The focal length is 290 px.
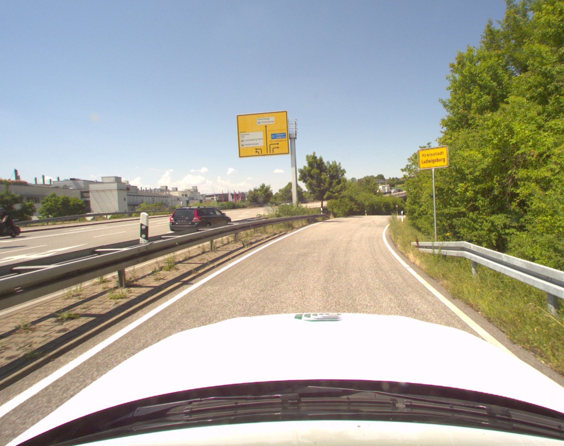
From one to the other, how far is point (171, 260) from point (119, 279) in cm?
157

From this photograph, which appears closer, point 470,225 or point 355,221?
point 470,225

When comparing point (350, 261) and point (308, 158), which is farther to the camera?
point (308, 158)

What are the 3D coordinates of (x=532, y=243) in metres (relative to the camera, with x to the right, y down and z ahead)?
(5.56, 0.45, 5.87)

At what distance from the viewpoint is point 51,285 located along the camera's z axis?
12.3 feet

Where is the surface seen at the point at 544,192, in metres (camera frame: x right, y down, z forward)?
(5.93, -0.67, 5.87)

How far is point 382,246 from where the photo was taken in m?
10.4

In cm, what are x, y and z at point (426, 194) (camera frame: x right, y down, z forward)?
(570, -111, 1078)

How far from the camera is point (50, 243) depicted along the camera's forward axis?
1428cm

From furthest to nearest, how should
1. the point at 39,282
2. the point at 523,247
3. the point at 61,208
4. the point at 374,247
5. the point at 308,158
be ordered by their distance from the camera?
1. the point at 61,208
2. the point at 308,158
3. the point at 374,247
4. the point at 523,247
5. the point at 39,282

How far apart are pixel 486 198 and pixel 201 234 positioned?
8.39m

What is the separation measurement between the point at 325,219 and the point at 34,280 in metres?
25.8

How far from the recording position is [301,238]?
1303 centimetres

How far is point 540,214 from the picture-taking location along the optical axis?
5230 mm

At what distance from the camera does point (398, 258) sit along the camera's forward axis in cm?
792

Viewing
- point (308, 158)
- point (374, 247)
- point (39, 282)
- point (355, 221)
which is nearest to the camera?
point (39, 282)

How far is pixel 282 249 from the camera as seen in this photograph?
10.2 m

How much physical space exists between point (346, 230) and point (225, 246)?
8.66 meters

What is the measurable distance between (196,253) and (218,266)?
6.66ft

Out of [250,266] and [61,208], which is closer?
[250,266]

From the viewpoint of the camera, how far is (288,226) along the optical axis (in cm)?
1770

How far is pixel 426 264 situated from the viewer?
6.41 metres

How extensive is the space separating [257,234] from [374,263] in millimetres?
7215
